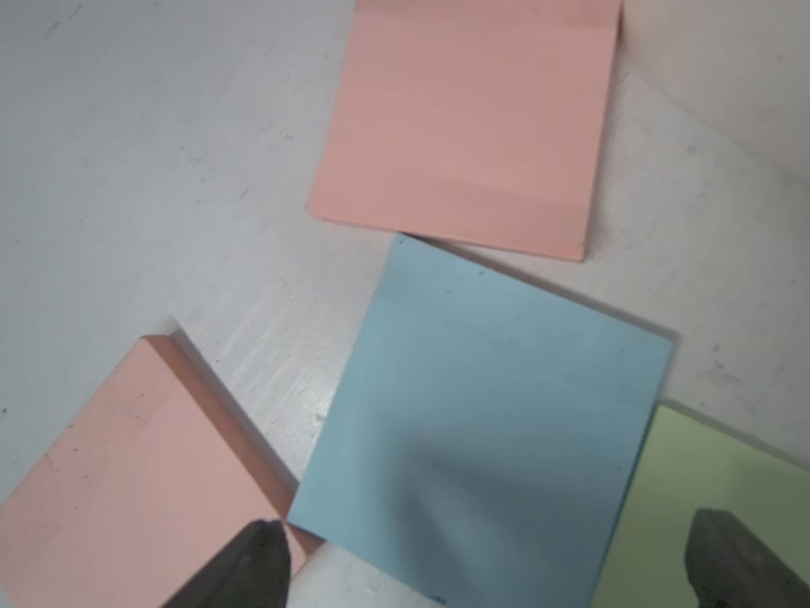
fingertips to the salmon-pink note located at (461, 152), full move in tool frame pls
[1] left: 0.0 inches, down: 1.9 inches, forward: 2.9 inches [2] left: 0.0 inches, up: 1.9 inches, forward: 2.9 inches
2
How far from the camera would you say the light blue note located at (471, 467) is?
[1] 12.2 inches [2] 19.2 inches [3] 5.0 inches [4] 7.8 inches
3
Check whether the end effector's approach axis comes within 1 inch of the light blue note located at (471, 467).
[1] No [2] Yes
2
